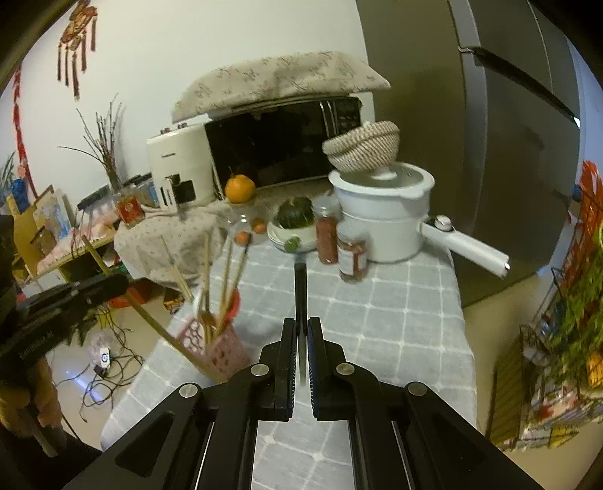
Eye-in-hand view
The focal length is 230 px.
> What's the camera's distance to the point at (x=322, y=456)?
That's 8.8 inches.
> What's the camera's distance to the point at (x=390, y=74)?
That's 22.3 inches.
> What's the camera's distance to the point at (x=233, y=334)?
That's 12.6 inches.
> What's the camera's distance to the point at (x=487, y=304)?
That's 26.9 inches.
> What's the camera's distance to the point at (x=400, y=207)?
That's 15.7 inches.
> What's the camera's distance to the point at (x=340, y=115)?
That's 21.6 inches.
